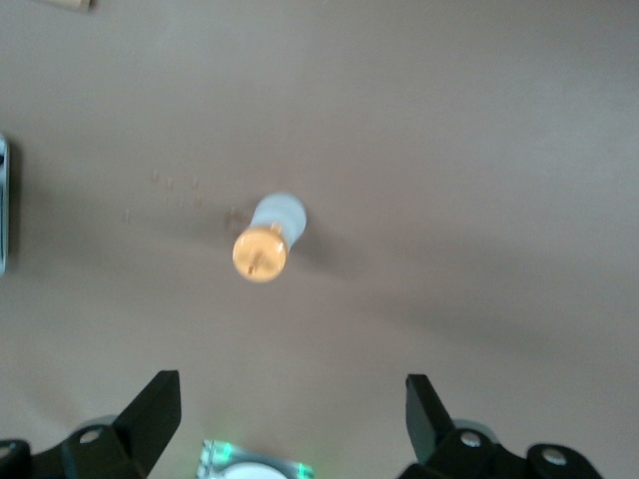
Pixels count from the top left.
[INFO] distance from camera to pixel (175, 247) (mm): 558
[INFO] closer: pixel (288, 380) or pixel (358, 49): pixel (358, 49)
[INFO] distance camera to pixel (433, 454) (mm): 101
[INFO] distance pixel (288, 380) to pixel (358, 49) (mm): 489
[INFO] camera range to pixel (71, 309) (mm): 600
